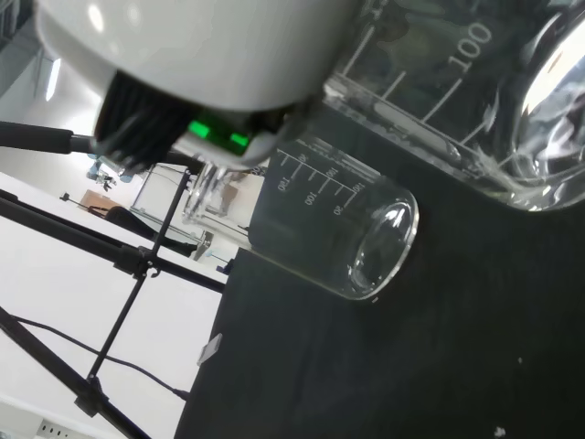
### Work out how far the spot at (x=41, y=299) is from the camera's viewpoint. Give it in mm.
1796 millimetres

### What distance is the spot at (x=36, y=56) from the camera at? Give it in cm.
535.2 centimetres

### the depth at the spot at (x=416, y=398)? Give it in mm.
200 millimetres

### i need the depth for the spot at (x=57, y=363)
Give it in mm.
649 millimetres

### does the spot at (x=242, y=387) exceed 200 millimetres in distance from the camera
yes

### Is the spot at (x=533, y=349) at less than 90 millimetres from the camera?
no

